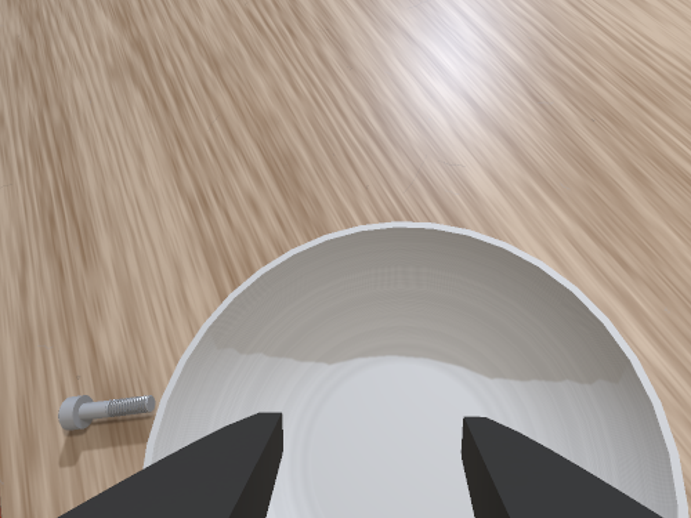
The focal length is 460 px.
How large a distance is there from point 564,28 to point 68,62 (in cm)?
36.9

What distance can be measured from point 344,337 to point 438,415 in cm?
5.5

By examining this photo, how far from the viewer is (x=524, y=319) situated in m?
0.199

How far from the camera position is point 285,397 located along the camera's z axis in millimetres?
216

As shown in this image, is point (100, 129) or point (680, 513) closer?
point (680, 513)

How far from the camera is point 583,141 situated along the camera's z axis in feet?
0.851

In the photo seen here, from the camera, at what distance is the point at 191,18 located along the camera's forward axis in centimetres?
37.2

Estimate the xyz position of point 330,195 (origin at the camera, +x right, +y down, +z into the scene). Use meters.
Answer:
(-0.008, -0.037, 0.272)

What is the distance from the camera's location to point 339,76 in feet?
1.036

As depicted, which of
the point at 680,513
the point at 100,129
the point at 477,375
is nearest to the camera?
the point at 680,513

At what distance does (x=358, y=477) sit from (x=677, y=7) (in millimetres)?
352

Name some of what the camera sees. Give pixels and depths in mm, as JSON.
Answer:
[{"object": "bowl", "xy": [401, 390], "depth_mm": 212}, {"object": "bolt", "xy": [89, 410], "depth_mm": 226}]

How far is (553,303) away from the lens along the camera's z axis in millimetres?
189

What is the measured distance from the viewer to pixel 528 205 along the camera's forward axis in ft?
0.811

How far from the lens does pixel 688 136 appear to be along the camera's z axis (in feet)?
0.817

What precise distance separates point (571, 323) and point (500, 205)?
0.086 m

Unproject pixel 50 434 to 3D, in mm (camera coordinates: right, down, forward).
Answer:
(-142, 85, 236)
